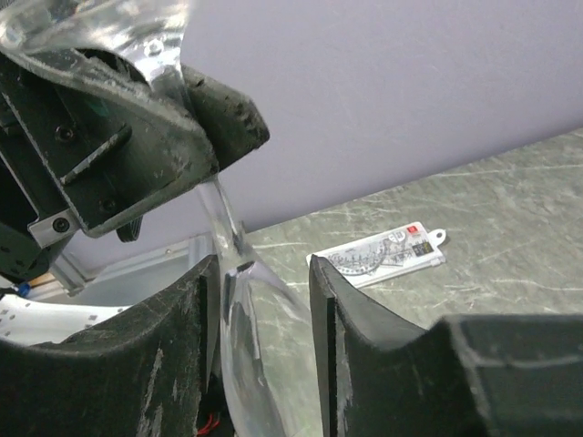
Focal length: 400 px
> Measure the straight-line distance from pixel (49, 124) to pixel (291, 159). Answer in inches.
Around 19.2 in.
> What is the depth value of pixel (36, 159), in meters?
About 0.152 m.
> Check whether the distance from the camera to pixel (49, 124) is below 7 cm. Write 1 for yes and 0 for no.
0
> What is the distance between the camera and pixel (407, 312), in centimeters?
48.2 cm.
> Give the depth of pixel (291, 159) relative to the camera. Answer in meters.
Estimated at 0.616 m.
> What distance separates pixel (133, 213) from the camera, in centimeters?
The depth is 13.4 cm.
